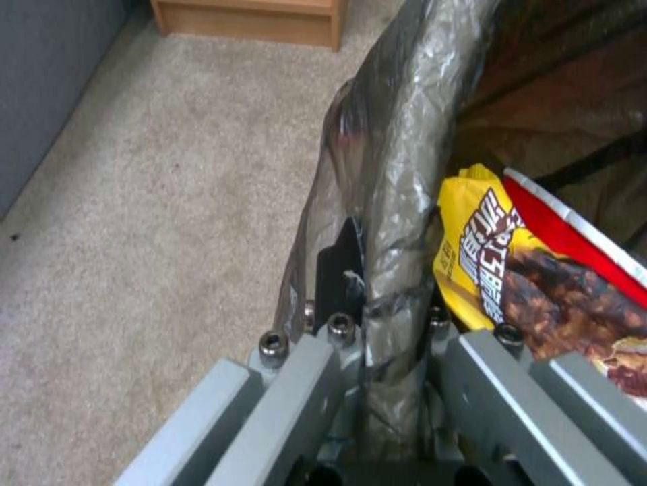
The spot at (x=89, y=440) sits 36 centimetres from the camera.
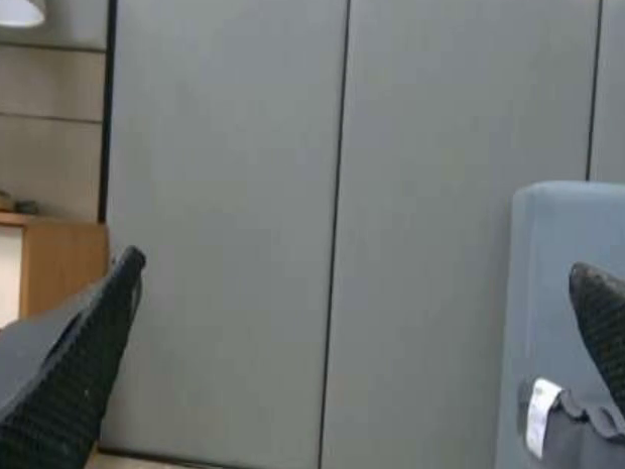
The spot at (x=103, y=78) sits 120 centimetres from the camera.
